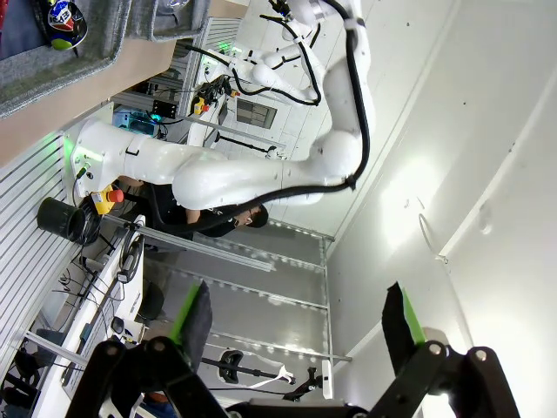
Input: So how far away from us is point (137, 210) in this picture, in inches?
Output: 99.1 in.
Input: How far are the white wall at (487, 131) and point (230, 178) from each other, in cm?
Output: approx 198.3 cm
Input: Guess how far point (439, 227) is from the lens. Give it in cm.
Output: 211.9 cm from the camera.
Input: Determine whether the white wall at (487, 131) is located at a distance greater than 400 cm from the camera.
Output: No
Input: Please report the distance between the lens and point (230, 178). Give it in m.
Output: It's about 0.675 m away.
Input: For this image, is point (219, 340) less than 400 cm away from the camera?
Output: Yes
